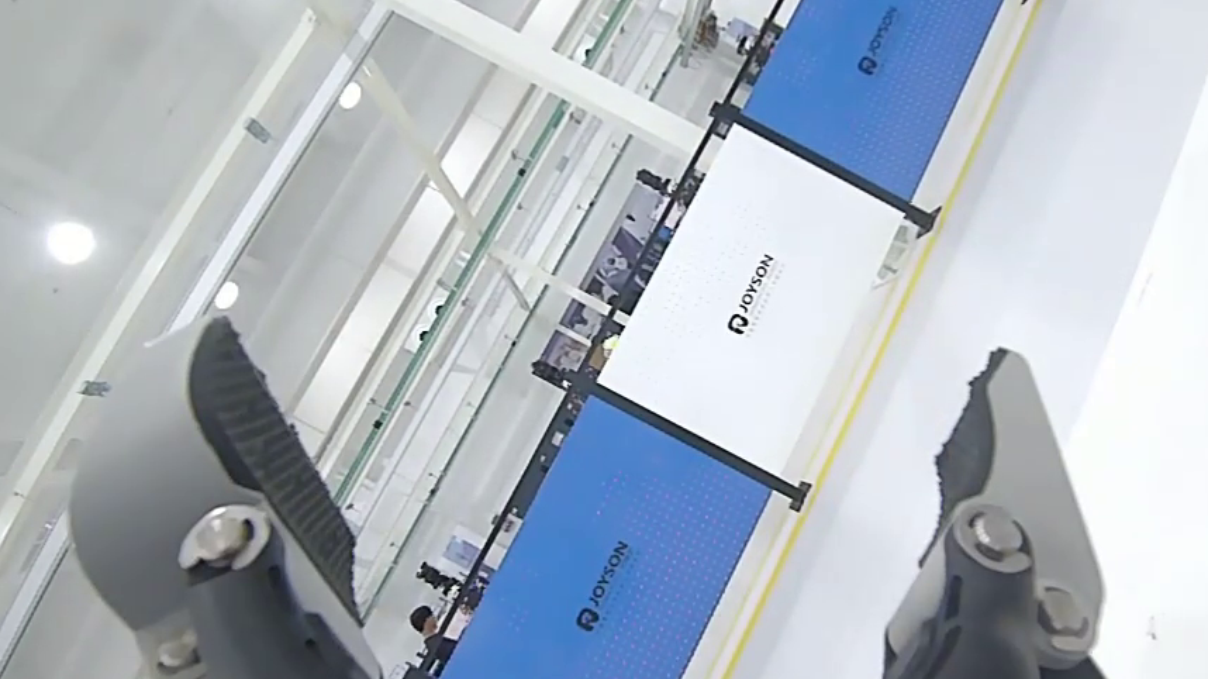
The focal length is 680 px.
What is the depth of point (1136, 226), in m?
1.675
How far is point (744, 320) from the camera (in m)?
2.974
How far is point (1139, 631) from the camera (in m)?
0.369
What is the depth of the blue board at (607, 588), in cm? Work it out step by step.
Real size ~ 86.3 cm
Endpoints: (515, 540), (700, 636)
Apparent size = sqrt((700 - 515)**2 + (636 - 540)**2) = 208 px
Distance from the camera = focal length * real size / apparent size = 680 * 86.3 / 208 = 282.1 cm
